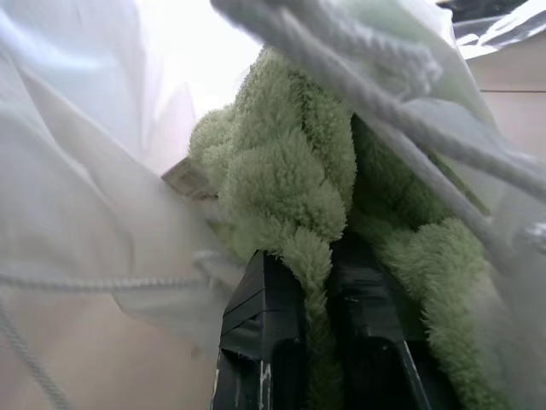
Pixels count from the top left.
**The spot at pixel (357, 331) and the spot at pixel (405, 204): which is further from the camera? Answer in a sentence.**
The spot at pixel (405, 204) is the more distant one.

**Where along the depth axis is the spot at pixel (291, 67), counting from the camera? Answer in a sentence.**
The depth is 7.1 centimetres.

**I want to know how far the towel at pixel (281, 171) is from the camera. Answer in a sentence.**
It's about 6.9 centimetres away.

